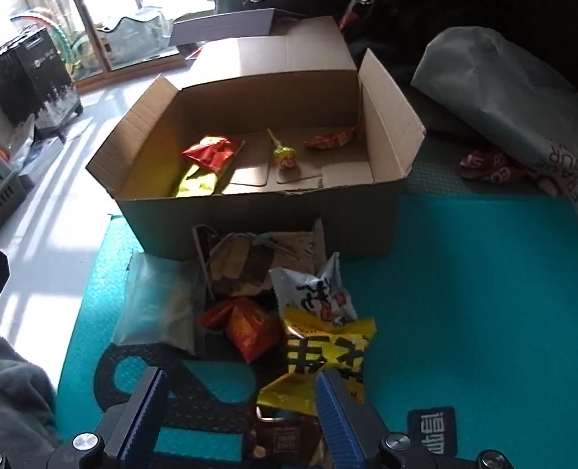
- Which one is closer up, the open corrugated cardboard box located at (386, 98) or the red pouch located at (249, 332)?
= red pouch
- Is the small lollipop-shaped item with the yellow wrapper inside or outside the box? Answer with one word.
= Inside
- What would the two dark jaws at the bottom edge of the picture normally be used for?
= They are normally used for gripping and picking up objects.
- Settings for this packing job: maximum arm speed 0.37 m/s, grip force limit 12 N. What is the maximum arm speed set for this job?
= The maximum arm speed is set to 0.37 m/s.
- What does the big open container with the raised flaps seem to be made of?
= It seems to be made of brown cardboard.
